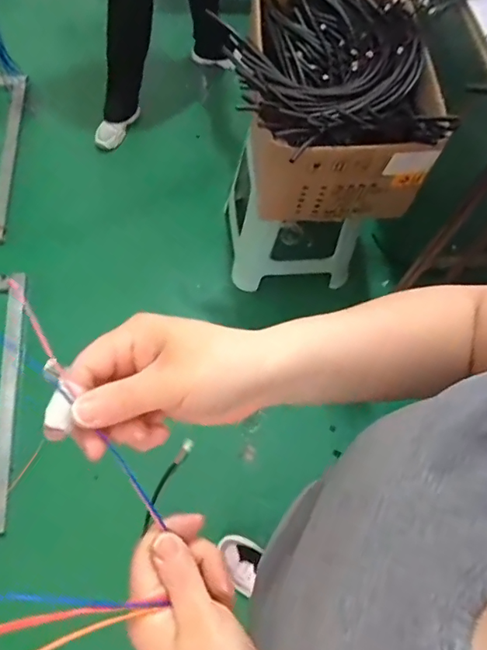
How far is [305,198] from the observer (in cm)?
100.9

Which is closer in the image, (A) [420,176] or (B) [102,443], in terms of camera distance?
(B) [102,443]

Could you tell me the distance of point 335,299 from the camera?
61.23 inches

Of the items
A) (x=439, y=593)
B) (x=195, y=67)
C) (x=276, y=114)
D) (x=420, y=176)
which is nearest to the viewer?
(x=439, y=593)

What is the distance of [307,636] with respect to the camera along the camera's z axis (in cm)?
26.3

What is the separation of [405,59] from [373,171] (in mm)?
236

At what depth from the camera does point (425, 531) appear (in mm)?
241

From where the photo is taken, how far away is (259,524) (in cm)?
126.2

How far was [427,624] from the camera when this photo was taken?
0.22 m

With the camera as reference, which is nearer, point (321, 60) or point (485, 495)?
point (485, 495)

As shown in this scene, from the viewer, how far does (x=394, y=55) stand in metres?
0.94

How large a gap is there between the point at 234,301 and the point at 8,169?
852 millimetres

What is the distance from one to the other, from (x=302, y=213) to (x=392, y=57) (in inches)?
13.79

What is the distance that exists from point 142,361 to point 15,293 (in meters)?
1.41

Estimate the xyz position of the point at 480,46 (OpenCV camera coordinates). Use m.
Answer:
(0.448, -0.531, 0.908)

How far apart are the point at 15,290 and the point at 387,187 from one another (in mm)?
1153

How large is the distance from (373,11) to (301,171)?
44.5cm

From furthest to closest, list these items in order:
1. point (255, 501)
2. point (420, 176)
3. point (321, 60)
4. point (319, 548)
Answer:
point (255, 501)
point (321, 60)
point (420, 176)
point (319, 548)

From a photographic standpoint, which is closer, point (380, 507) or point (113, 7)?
point (380, 507)

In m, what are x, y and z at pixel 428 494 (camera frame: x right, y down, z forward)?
(0.090, 0.082, 0.250)

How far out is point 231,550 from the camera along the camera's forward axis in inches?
46.72

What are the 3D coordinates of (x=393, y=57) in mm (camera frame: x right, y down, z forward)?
(298, -536, 943)

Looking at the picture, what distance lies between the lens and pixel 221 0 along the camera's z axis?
154.6 cm
